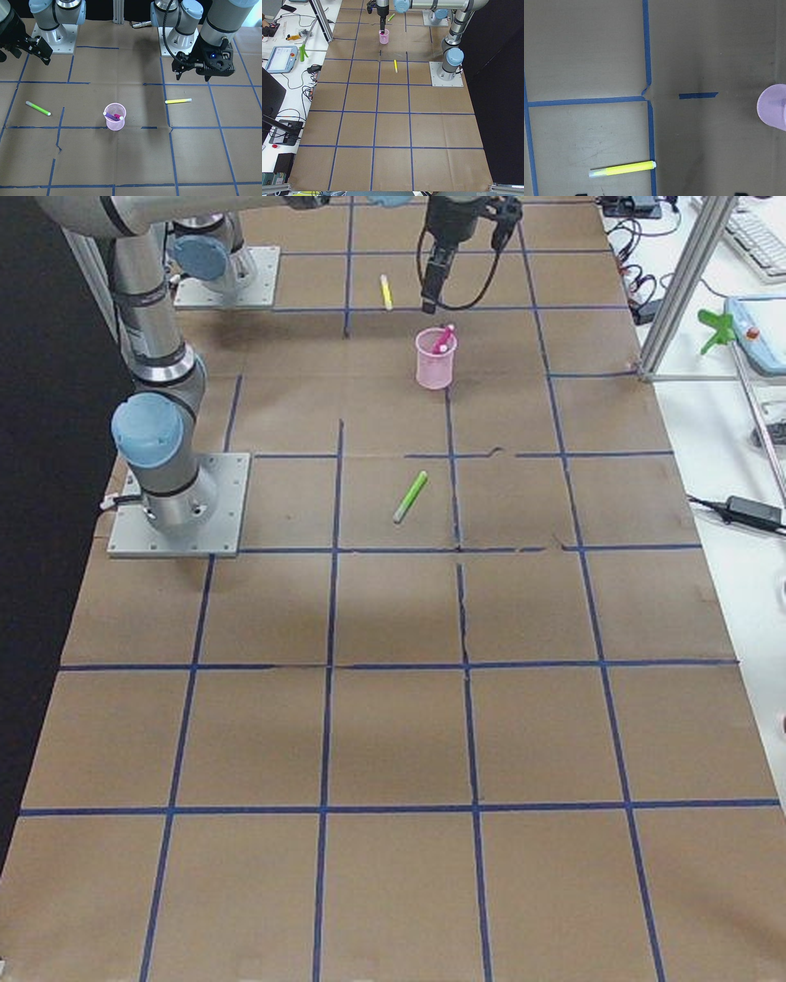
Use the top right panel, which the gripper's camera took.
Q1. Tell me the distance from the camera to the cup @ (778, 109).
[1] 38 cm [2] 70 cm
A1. [1] 38 cm

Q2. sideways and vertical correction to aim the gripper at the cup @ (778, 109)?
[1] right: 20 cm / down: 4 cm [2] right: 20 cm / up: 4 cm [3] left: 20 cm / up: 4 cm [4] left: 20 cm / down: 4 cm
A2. [2] right: 20 cm / up: 4 cm

